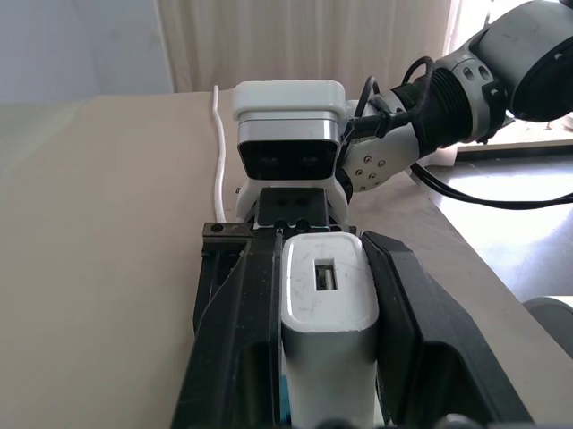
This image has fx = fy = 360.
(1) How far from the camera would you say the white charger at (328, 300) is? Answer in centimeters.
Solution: 7.6cm
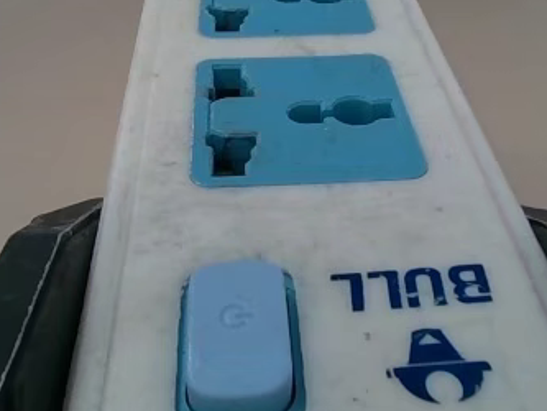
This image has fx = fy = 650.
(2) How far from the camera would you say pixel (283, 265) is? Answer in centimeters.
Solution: 7.5cm
